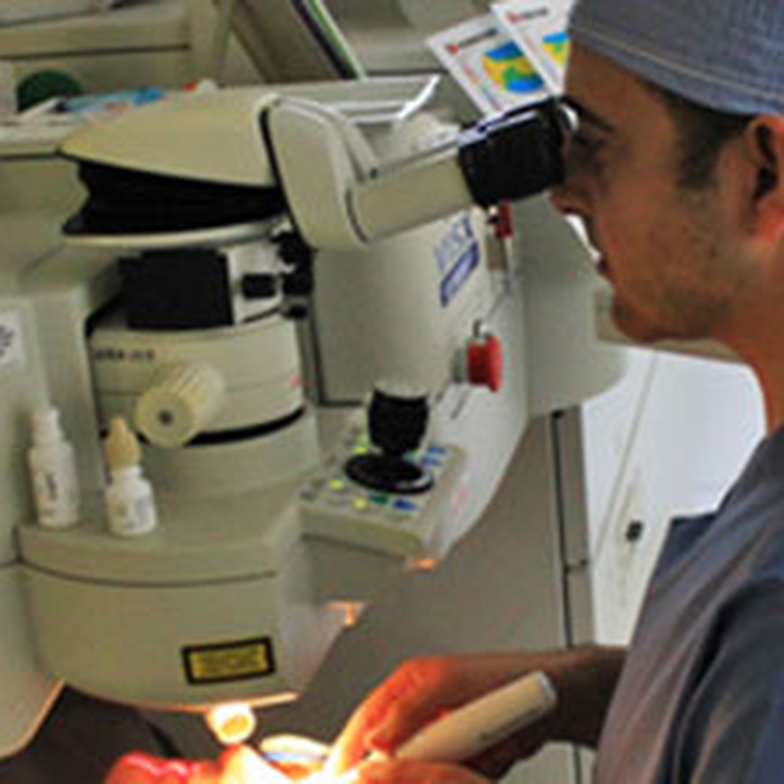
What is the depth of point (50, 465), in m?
1.02
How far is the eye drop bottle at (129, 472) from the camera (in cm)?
102.0
